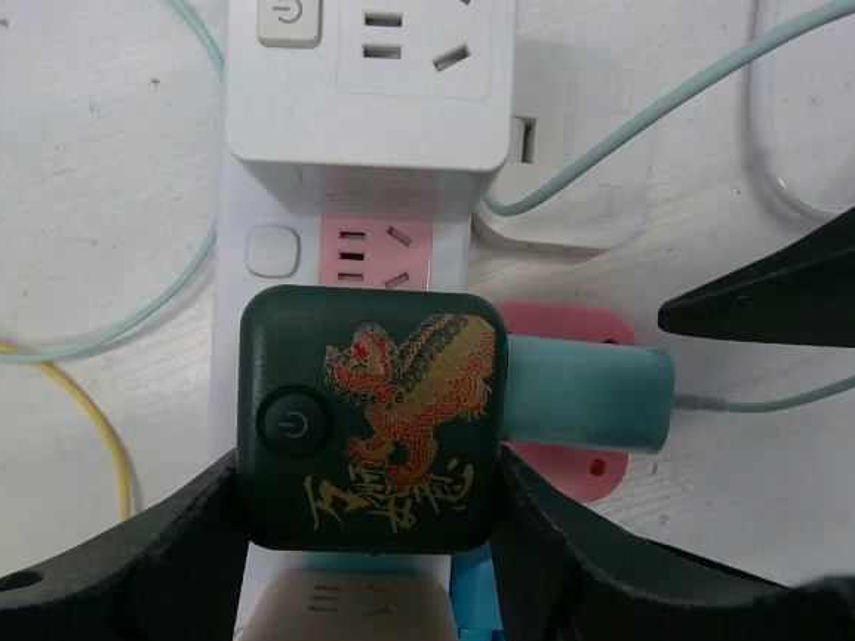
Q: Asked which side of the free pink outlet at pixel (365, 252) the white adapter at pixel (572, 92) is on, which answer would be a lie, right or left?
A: left
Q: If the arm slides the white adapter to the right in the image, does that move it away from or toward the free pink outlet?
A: away from
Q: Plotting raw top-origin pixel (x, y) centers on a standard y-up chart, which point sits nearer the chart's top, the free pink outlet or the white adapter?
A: the free pink outlet
